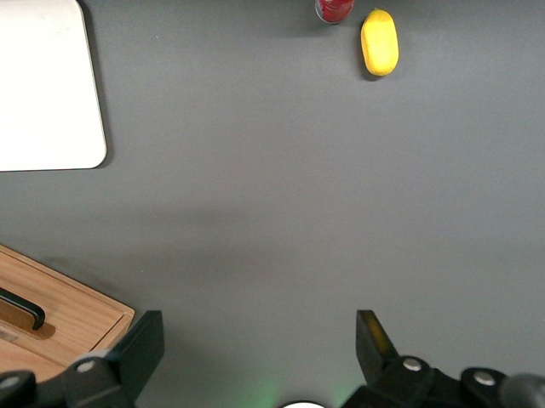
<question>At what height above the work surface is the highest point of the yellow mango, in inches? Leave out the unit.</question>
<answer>1.9</answer>
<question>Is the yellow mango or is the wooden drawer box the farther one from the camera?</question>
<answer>wooden drawer box</answer>
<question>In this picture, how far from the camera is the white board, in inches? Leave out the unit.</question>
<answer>20.9</answer>
